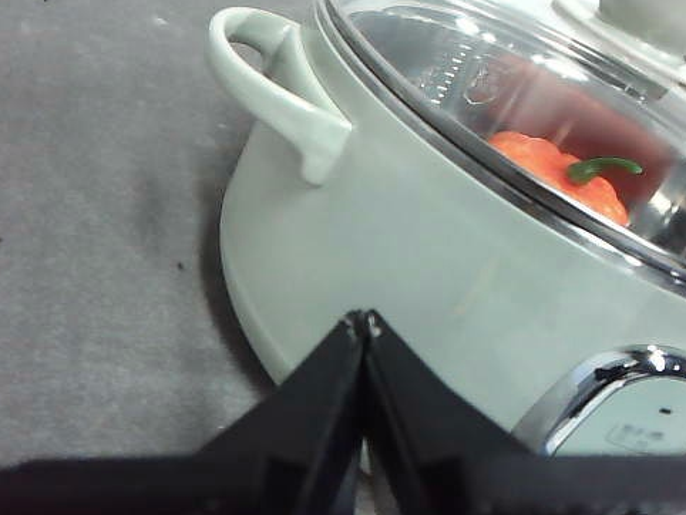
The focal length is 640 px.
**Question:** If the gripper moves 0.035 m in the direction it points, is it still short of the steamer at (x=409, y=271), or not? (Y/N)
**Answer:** Y

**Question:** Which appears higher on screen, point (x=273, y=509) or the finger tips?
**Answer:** the finger tips

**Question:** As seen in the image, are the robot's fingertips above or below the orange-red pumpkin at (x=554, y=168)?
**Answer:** below

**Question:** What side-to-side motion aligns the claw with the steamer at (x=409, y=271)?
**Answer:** 1.4 cm to the right

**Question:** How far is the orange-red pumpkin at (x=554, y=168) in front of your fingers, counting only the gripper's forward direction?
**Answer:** approximately 16.2 cm

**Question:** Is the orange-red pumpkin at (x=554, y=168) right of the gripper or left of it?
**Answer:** right

